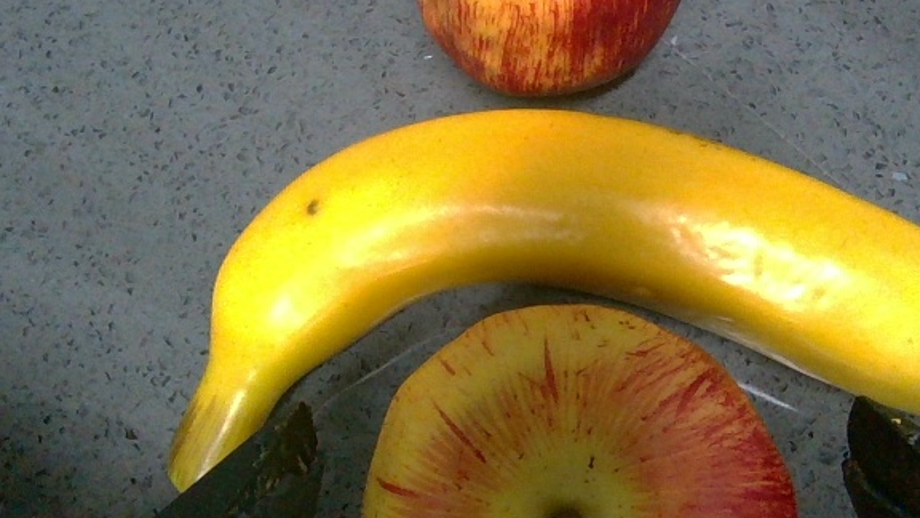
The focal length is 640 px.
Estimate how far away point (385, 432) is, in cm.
9.9
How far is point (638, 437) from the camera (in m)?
0.090
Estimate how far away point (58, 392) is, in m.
0.163
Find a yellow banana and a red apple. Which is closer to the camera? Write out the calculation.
Yellow banana: pixel (607, 226), depth ≈ 13.1 cm
Red apple: pixel (582, 498), depth ≈ 9.0 cm
Compare the depths: 9.0 < 13.1
Closer to the camera: red apple
